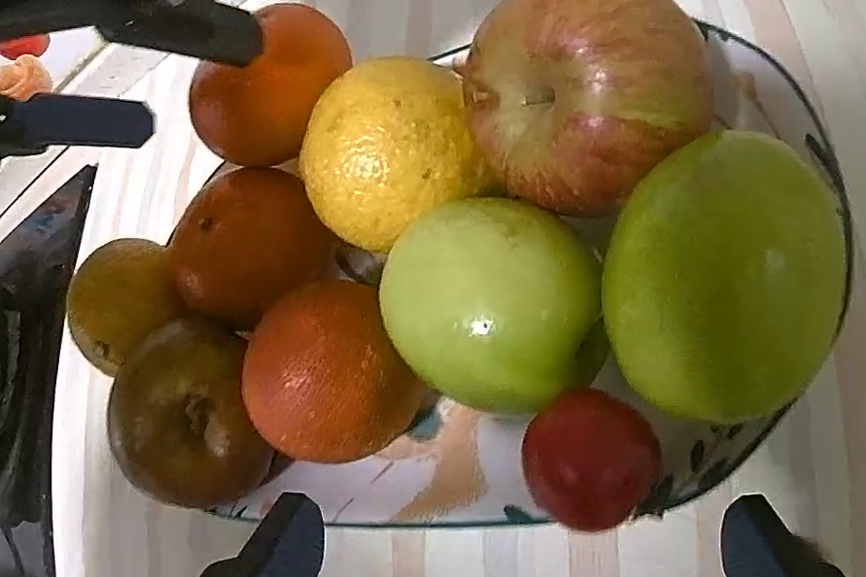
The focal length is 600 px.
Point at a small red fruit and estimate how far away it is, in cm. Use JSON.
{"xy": [589, 459], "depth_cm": 12.2}
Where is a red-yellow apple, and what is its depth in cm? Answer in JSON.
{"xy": [585, 89], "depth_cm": 12.2}
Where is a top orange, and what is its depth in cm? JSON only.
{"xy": [275, 86], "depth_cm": 17.4}
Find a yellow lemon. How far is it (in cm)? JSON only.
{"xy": [392, 153], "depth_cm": 15.0}
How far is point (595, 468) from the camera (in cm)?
12.1
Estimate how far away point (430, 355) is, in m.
0.141
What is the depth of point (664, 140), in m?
0.123
